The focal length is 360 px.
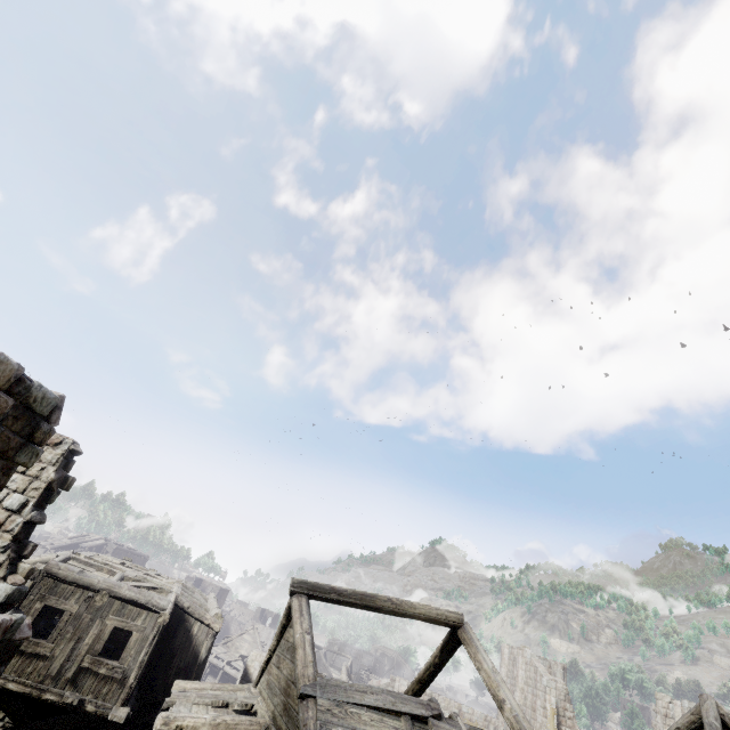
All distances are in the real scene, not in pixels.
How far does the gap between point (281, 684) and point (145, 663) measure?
7.55 metres

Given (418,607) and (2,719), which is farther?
(2,719)

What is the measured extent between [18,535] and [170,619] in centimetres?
904

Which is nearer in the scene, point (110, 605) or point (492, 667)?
point (492, 667)

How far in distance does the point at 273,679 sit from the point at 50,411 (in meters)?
8.66

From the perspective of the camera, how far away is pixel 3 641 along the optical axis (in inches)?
300

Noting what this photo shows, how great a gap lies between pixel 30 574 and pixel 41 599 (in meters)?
5.36

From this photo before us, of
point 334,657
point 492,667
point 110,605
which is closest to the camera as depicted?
point 492,667

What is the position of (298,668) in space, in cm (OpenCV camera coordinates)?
(-136, 619, 743)

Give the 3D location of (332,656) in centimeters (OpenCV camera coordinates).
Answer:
(-664, 5953, 7456)

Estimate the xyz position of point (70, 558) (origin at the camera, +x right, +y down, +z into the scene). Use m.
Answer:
(-11.87, 7.78, 14.70)

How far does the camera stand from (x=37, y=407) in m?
6.33

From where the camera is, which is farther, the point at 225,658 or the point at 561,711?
the point at 225,658

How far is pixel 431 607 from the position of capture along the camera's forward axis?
34.3 feet

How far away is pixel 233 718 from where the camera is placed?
829cm

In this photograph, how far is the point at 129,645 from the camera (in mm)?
12750

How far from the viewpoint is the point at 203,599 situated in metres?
21.0

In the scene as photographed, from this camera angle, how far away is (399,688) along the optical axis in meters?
34.2

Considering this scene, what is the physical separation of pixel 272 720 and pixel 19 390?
882 centimetres

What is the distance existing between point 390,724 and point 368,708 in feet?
1.47

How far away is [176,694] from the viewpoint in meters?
9.73

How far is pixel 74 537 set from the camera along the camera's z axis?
55000 mm

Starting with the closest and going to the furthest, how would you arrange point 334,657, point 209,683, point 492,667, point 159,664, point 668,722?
point 492,667
point 209,683
point 159,664
point 668,722
point 334,657
